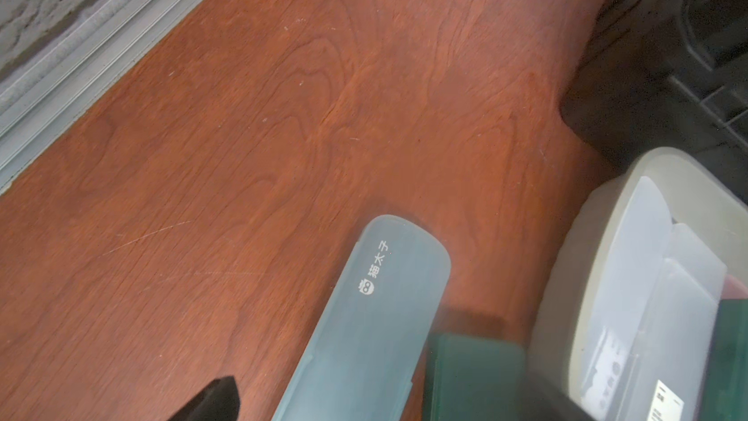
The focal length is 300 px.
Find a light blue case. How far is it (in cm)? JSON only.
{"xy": [343, 402], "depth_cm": 19.6}
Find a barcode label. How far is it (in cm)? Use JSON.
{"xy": [665, 411], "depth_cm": 24.7}
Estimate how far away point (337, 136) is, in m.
0.25
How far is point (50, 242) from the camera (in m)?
0.19
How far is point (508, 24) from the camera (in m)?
0.32
